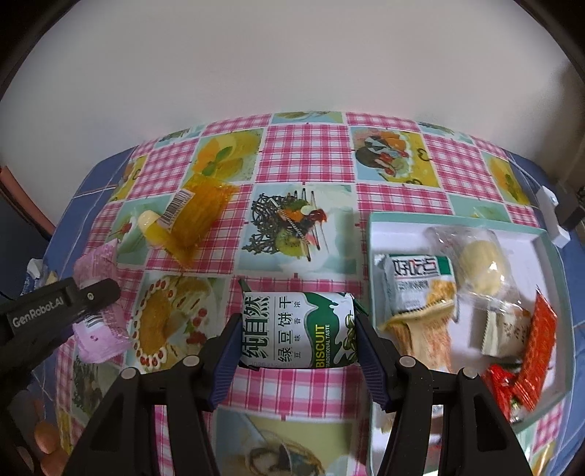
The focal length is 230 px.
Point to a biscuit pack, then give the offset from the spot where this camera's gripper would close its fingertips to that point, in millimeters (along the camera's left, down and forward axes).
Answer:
[417,282], offset (-94, -17, 29)

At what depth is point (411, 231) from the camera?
0.671 ft

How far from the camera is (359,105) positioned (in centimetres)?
29.8

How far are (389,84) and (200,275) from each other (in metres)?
0.38

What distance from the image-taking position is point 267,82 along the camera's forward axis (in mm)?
279

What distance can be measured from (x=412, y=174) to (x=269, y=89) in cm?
25.9

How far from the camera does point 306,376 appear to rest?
162 mm

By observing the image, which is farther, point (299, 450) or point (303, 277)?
point (303, 277)

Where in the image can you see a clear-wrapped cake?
(479, 267)

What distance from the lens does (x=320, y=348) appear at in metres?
0.09

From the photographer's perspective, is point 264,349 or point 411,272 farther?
point 411,272

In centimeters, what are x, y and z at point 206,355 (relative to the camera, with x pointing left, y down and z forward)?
(3.4, 3.6, 7.4)

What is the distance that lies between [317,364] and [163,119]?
1.614ft

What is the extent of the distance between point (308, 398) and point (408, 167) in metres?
0.29

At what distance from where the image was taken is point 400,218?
0.632 feet

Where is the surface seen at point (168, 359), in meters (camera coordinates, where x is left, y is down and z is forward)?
(0.122, 0.097, 0.174)

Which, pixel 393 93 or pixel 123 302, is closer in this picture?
pixel 123 302

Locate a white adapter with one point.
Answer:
[552,216]

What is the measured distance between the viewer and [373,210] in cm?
22.9

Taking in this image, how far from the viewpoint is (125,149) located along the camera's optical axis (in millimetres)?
394
